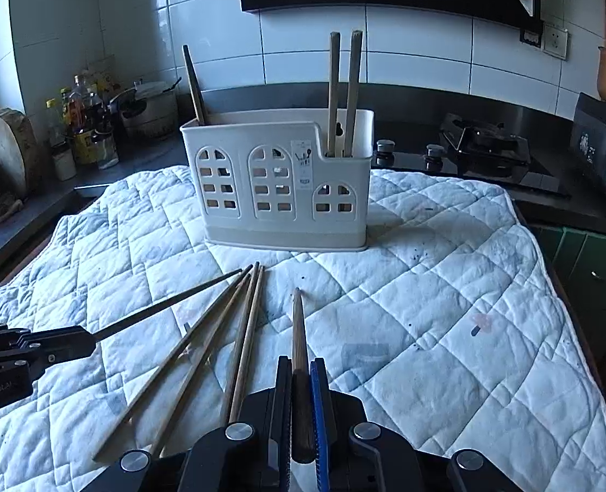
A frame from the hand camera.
The point at (151, 382) sits 22.3 centimeters from the camera.
Of the pair the point at (399, 19) and the point at (72, 352), the one farther out is the point at (399, 19).
Between the point at (173, 359) and the point at (428, 56), the one more in the foreground is the point at (173, 359).
The point at (346, 367) lies at roughly 23.8 centimeters from the camera.
The distance from the camera to the point at (343, 330) is 27.0 centimeters.
